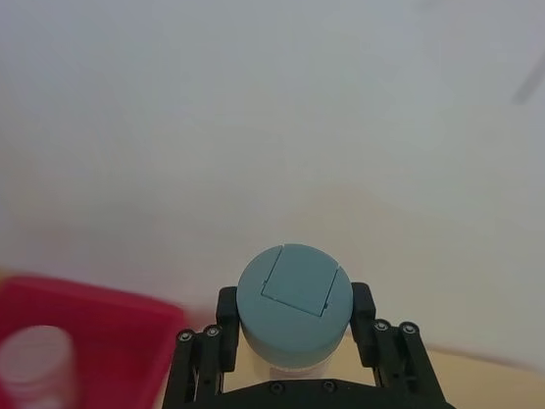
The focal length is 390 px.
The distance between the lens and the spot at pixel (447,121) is 0.24 m.
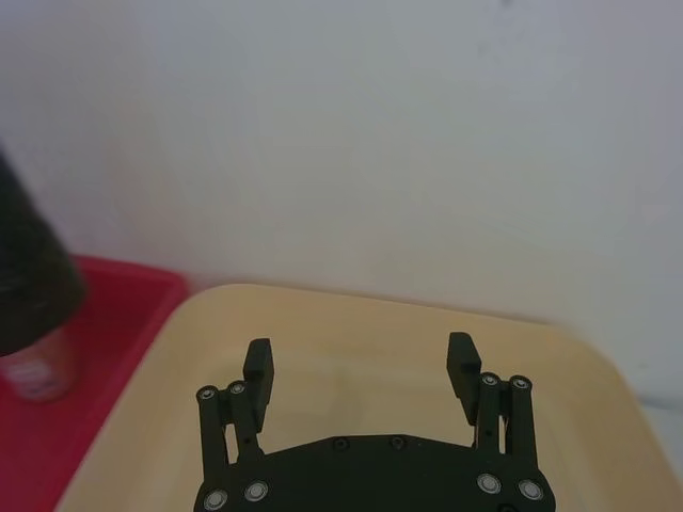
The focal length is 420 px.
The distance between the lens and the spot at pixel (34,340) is 0.22 m.
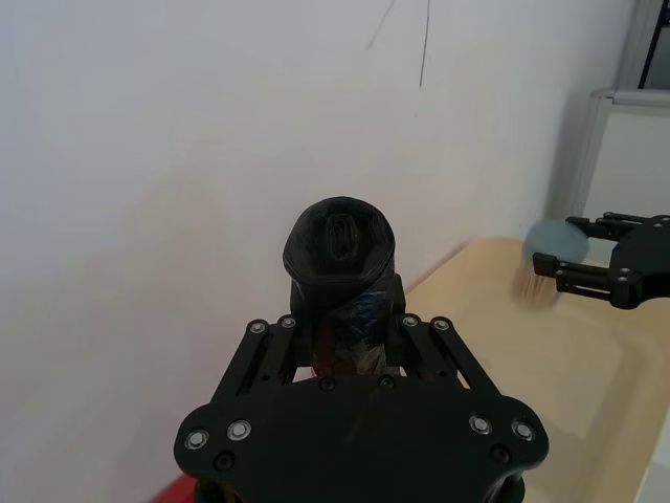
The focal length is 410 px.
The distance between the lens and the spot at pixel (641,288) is 0.27 m.
